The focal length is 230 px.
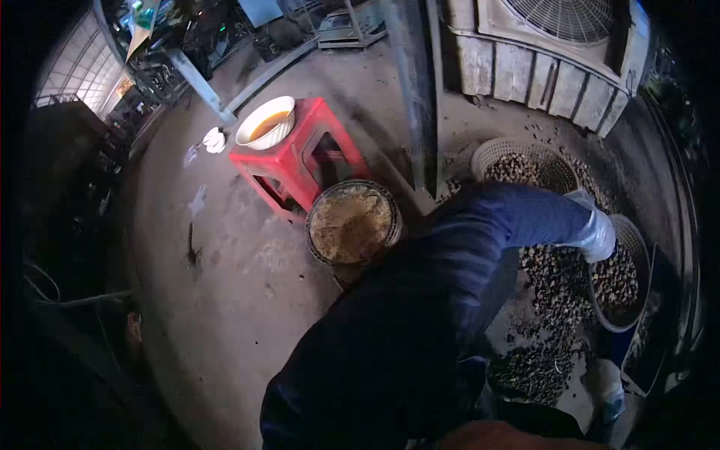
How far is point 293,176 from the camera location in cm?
64.5

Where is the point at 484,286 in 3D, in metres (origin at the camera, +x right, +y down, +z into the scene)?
(0.132, 0.063, 0.223)

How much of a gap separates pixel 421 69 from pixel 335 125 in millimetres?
359

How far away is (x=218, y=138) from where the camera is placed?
1.535 m

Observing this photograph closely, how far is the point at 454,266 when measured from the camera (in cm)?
20.5

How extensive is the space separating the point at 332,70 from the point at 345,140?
136.5 centimetres

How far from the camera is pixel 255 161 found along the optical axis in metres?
0.611

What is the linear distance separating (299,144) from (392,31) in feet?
1.316

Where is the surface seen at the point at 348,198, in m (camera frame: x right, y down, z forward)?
(-0.041, -0.084, 0.629)

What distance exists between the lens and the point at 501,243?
231mm

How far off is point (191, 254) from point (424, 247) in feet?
5.110

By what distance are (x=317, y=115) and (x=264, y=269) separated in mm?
748

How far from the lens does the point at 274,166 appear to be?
1.959ft

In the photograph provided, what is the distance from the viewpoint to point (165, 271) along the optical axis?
3.827 feet

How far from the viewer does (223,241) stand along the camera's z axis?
1.172m

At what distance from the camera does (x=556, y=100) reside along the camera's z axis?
0.691 m

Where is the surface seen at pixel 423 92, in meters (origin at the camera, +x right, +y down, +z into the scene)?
(0.153, -0.353, 0.507)

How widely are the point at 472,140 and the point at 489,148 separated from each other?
0.736ft
